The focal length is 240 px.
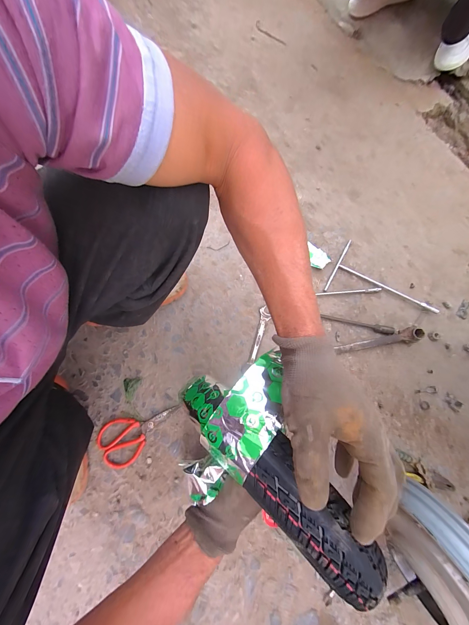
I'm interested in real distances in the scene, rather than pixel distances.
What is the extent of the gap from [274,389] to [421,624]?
67.0 centimetres

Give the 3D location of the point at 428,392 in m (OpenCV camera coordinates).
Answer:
(0.480, 0.203, 0.630)

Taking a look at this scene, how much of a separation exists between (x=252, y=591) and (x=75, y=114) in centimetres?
78.8

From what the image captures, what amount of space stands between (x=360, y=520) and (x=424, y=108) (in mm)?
1252

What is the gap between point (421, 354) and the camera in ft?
2.151

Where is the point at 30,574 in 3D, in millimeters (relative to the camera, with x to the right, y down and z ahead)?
(-185, 238, 204)

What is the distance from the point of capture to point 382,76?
2.978 feet

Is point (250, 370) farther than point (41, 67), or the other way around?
point (250, 370)

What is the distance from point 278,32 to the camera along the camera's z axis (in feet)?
3.232

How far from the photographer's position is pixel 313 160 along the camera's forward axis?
847 mm

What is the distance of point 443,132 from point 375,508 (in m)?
1.254

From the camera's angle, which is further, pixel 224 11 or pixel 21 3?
pixel 224 11

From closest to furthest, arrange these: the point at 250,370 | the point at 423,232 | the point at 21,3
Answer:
the point at 21,3 → the point at 250,370 → the point at 423,232

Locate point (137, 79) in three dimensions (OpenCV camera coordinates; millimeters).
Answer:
(-67, -158, 166)

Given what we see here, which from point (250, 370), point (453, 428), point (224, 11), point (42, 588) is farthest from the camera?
point (224, 11)

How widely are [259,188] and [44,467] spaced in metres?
0.404

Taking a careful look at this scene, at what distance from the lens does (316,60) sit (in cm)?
96.8

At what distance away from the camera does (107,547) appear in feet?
1.593

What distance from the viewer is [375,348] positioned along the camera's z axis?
0.649 m

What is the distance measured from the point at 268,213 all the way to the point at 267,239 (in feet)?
0.081

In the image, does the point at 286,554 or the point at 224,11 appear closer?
the point at 286,554

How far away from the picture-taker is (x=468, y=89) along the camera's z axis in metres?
0.922

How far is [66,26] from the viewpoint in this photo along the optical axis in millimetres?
134
